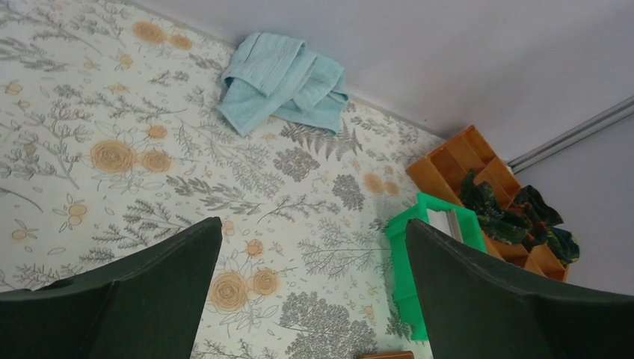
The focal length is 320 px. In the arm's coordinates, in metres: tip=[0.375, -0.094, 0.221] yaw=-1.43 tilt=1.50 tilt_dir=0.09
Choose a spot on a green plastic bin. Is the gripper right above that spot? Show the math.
Green plastic bin: at (406, 297)
Going straight down, the gripper lands at: (199, 315)
Offset right in the image ≈ 0.243 m
Offset up in the image ≈ 0.044 m
Image right, in the arm's axes = (cos(yaw), sin(yaw)) = (cos(-1.43), sin(-1.43)) = (0.140, -0.990)
Image up, in the arm's axes = (-sin(yaw), cos(yaw)) = (0.990, 0.140)
Move = offset right × image right + offset up × image up = 0.243 × (0.140, -0.990) + 0.044 × (0.990, 0.140) = (0.078, -0.234) m
Goal = tip + move = (0.375, -0.094) + (0.078, -0.234) = (0.453, -0.328) m
Length of the move = √(0.078² + (-0.234)²) = 0.247 m
Lined up (within 0.02 m)? 0.247 ≥ 0.02, so no
